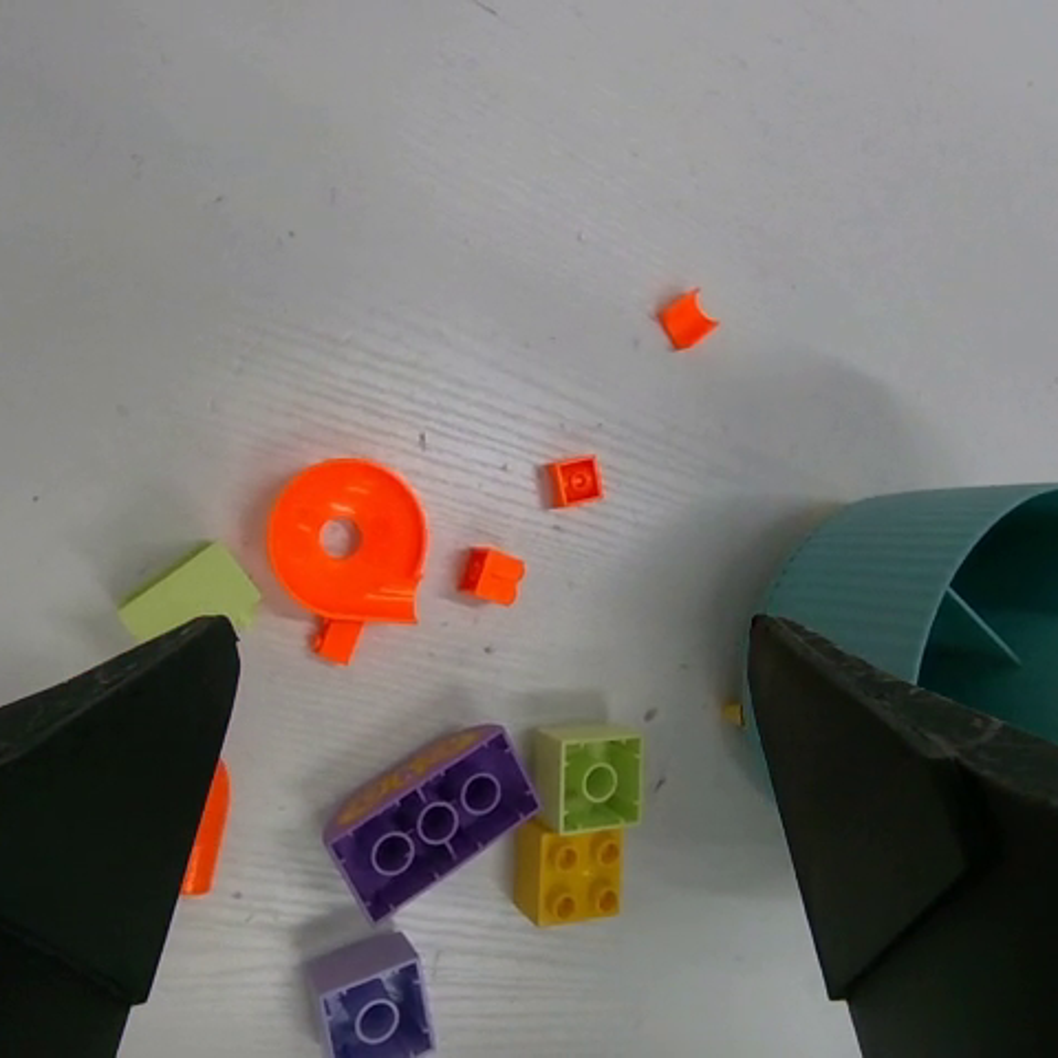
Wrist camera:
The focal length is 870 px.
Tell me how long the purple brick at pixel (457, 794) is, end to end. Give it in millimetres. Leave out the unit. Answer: 62
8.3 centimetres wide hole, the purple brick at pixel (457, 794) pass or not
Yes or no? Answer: Yes
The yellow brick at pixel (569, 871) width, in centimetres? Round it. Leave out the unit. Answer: 4
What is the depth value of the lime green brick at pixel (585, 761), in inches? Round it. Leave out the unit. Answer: 11
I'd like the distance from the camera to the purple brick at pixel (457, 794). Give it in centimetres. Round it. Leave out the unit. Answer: 27
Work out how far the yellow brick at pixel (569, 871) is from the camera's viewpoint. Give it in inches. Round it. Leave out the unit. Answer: 11
